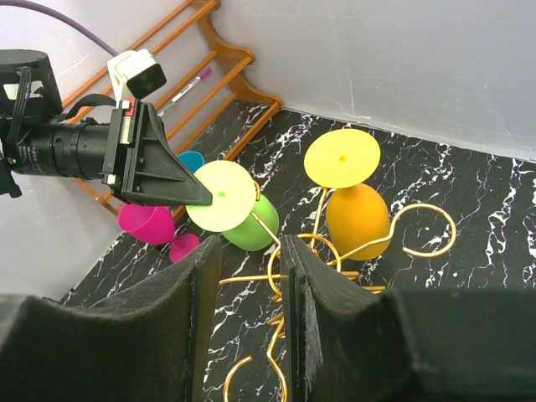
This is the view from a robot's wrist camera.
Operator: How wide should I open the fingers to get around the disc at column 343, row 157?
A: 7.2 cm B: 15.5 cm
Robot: A
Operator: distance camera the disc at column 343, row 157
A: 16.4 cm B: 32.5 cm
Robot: B
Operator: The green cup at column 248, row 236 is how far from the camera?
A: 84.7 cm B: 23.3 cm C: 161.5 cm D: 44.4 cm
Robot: D
